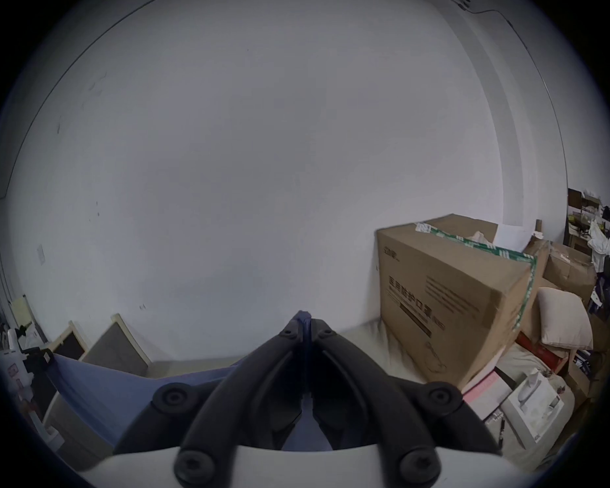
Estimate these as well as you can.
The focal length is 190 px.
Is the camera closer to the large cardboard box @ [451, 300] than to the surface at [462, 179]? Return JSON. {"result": true}
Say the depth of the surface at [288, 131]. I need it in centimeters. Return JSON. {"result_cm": 64.8}
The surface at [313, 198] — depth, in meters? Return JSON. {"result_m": 0.741}
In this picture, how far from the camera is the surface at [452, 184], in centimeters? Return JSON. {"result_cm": 83.0}
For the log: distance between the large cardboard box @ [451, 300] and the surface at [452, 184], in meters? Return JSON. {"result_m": 0.793}
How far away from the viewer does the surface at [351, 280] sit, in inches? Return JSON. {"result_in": 34.2}
